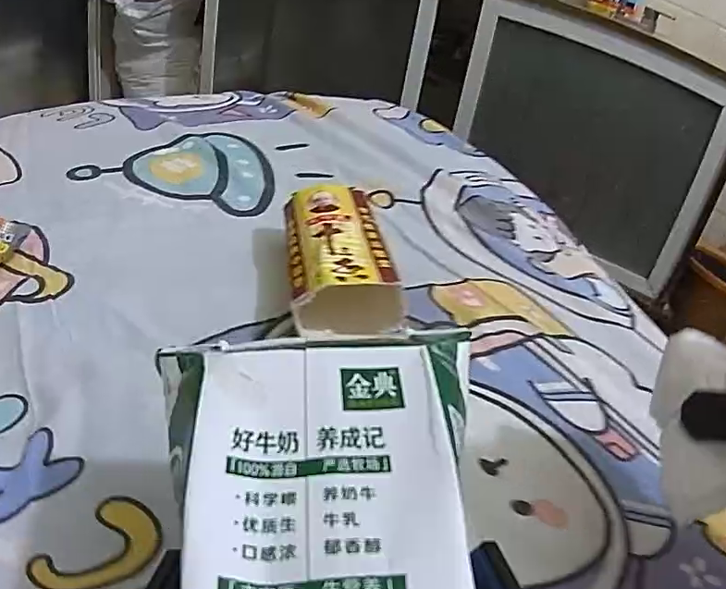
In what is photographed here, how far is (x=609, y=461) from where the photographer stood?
0.263m

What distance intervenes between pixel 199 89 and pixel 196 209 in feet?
4.427

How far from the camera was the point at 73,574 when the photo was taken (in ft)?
0.537

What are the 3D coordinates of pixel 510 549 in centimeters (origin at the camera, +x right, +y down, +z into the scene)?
(6.2, 10.1, 21.0)

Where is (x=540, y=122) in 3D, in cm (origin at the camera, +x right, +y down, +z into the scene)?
(40.5, -41.1, 123.4)

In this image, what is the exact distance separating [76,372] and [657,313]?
1.449 meters

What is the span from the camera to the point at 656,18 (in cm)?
134.6

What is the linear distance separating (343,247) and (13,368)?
18.1cm

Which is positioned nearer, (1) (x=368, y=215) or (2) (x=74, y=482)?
(2) (x=74, y=482)

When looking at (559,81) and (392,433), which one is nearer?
(392,433)

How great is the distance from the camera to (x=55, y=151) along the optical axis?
0.461 m

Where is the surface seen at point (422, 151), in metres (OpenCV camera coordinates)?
(0.060, -0.148, 0.569)

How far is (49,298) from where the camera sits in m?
0.289

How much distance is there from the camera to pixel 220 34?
141.1 centimetres

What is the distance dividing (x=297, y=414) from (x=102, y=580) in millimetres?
117

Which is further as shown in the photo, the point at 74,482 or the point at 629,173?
the point at 629,173

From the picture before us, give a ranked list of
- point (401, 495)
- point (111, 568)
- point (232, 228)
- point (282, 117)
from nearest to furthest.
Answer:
1. point (401, 495)
2. point (111, 568)
3. point (232, 228)
4. point (282, 117)

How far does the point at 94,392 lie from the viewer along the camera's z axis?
24.0 cm

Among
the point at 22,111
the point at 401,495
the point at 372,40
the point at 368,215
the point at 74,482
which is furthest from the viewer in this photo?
the point at 22,111

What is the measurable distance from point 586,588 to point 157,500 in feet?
0.586

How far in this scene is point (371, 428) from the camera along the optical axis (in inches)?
4.49

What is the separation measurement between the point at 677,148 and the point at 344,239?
3.733ft

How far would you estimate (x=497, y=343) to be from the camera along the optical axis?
1.072 feet
